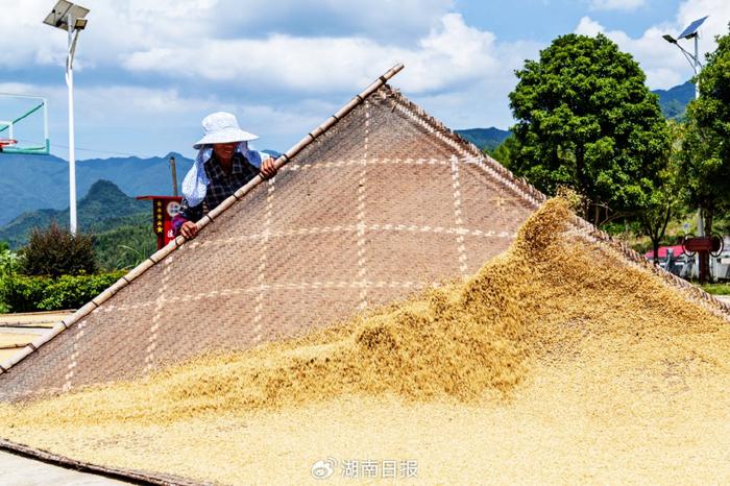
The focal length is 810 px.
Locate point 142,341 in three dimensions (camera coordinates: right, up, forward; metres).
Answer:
(-1.45, -0.64, 5.24)

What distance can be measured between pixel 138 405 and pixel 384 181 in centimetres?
215

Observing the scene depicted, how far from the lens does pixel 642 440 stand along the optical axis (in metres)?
3.83

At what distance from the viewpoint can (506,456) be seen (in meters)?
3.62

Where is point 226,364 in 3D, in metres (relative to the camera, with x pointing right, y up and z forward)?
(-0.87, -0.76, 5.05)

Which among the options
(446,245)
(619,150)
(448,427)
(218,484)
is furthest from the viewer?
(619,150)

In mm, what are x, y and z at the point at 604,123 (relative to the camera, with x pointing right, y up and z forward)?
(7449, 3716, 25062)

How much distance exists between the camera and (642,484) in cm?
323

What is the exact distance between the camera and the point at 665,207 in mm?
28562

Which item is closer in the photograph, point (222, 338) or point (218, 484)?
point (218, 484)

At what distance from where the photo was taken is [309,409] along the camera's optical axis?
4.45 metres

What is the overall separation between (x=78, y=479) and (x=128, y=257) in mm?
37366

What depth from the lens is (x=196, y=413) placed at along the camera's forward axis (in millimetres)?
4574

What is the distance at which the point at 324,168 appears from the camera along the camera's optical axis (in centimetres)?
561

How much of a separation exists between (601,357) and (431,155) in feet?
5.92

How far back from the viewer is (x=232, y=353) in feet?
17.0

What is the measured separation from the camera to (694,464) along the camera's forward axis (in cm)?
345

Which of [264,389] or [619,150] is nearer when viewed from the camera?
[264,389]

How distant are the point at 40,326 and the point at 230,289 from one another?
28.8ft

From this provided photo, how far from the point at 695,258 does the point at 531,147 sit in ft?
25.9

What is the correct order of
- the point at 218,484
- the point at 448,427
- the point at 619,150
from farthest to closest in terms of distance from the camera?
the point at 619,150 > the point at 448,427 > the point at 218,484

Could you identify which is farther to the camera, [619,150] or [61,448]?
[619,150]

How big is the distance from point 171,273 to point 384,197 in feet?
4.97
